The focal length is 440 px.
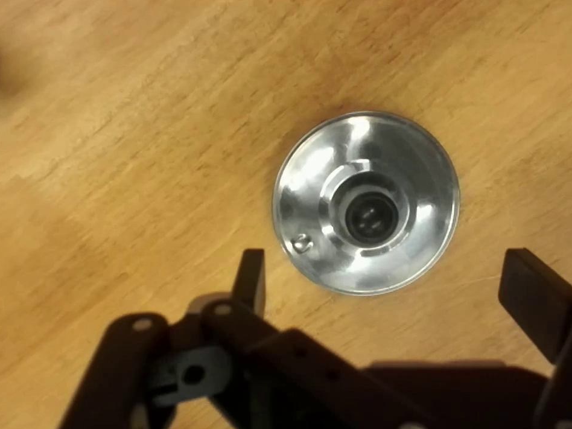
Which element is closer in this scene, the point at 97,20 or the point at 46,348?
the point at 97,20

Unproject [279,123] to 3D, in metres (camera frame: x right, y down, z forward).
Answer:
(-0.003, -0.046, 0.224)

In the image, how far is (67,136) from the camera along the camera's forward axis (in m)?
0.229

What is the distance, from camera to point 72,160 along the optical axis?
0.758 feet

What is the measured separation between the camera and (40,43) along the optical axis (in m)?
0.219

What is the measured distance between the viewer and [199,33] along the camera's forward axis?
21.6 cm

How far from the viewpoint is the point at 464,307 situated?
0.244 meters

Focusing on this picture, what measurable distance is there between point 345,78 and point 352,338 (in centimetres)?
14.1

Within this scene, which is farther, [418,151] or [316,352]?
[418,151]

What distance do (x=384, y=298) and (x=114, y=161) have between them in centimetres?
16.1

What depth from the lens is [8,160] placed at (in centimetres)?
23.2

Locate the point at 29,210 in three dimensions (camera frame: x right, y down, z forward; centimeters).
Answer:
(-13.3, -0.2, 23.8)

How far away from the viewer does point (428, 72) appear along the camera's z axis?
8.54 inches

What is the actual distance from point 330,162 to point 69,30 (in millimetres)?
140

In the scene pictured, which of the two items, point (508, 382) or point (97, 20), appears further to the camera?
point (97, 20)

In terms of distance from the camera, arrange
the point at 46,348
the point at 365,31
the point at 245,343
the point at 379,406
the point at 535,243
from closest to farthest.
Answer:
1. the point at 379,406
2. the point at 245,343
3. the point at 365,31
4. the point at 535,243
5. the point at 46,348

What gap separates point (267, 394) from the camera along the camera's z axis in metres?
0.094

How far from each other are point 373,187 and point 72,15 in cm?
16.5

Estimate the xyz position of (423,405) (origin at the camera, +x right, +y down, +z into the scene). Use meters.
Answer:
(0.025, 0.034, 0.078)

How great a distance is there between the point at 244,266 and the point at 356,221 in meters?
0.081

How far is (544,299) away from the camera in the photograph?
13.1 cm

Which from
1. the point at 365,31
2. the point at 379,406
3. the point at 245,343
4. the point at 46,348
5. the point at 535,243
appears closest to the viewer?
the point at 379,406

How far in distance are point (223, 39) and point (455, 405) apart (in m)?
0.191
